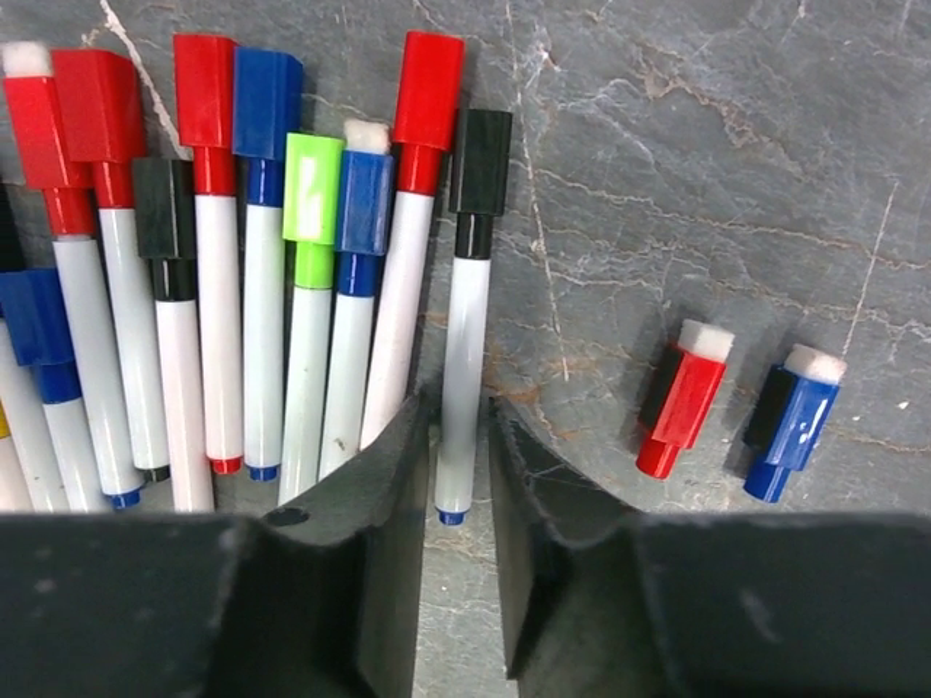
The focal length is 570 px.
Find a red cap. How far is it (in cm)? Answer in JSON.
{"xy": [201, 54], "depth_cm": 12.2}
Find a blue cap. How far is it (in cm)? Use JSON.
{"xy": [269, 76], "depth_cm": 12.2}
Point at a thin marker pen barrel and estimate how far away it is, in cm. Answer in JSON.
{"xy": [483, 138], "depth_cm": 12.6}
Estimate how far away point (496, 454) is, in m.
0.119
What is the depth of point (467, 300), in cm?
13.7
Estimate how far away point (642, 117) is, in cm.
13.5
